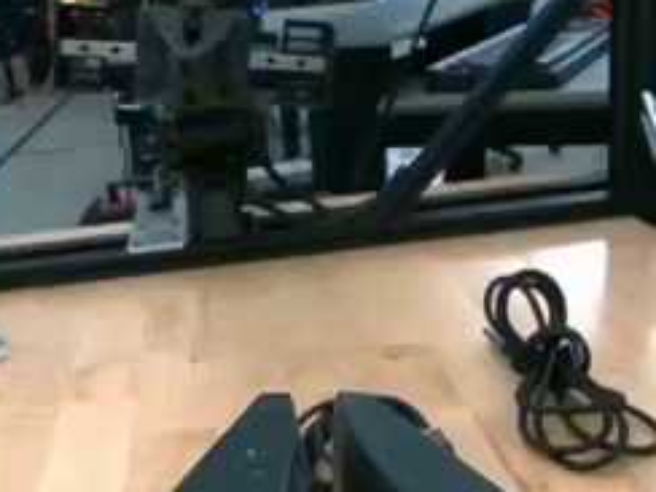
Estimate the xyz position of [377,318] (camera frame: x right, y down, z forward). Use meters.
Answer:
(0.033, 0.052, 0.619)

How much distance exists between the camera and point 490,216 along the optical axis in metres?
0.79

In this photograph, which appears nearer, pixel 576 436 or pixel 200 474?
pixel 200 474

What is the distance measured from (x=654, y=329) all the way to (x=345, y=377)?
0.656ft

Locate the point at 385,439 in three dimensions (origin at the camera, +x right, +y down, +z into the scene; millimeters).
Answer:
(6, 20, 90)

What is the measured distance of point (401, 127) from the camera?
107.6 centimetres

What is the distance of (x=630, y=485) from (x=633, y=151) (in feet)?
1.42

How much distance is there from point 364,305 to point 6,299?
305mm

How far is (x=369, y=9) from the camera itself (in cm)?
133.1

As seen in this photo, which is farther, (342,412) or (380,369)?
(380,369)

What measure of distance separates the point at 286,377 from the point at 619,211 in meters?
0.39

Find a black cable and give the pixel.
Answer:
(565, 366)

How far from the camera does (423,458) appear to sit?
0.281 ft

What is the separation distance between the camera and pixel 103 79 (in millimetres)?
570

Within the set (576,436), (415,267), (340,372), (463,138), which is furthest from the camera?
(463,138)

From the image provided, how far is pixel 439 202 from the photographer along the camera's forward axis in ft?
2.71

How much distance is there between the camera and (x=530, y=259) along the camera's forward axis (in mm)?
710

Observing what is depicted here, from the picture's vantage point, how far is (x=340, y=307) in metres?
0.65
